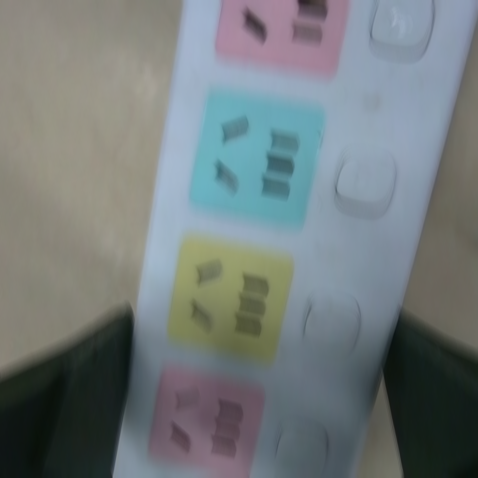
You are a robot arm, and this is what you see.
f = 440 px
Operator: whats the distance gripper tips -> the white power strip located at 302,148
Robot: About 63 mm from the white power strip located at 302,148.
